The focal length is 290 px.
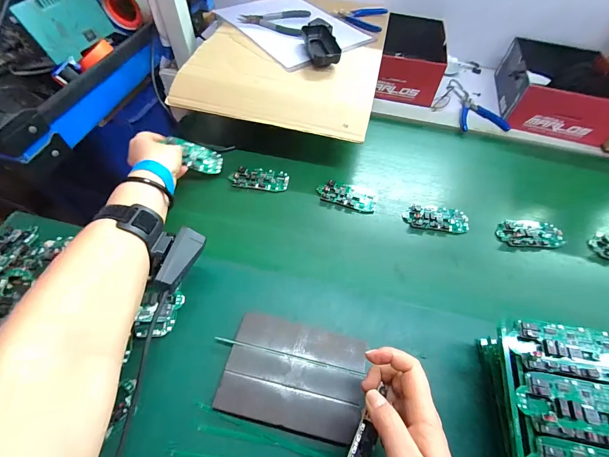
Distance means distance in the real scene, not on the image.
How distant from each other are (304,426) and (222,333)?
0.436ft

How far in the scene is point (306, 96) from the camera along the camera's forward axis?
489 millimetres

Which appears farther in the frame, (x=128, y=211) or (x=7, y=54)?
(x=7, y=54)

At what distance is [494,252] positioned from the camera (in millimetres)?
440

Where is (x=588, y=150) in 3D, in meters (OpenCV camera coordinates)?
(0.573, -0.157, 0.575)

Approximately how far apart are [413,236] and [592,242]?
28.3 centimetres

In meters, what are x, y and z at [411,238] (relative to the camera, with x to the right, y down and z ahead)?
(0.165, 0.016, 0.446)

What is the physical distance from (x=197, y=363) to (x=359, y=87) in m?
0.473

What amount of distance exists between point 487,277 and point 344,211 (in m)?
0.232

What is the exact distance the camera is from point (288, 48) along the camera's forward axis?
1.742 ft

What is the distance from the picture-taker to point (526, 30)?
81.8cm

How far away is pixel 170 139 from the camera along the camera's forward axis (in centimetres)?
45.5

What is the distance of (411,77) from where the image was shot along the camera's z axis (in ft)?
1.927

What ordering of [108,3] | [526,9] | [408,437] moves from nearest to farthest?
[408,437]
[108,3]
[526,9]

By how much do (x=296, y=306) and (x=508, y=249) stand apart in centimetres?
33.3

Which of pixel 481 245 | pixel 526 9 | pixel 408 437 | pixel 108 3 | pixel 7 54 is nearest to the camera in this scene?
pixel 408 437

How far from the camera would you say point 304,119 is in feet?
1.559

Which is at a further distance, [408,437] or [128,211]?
[128,211]

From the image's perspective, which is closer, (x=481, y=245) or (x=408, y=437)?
(x=408, y=437)

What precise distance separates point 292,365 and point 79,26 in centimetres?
63.6

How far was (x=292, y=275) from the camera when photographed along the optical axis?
16.31 inches

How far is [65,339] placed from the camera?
0.661 ft

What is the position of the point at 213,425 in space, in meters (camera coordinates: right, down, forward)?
(-0.091, 0.199, 0.302)
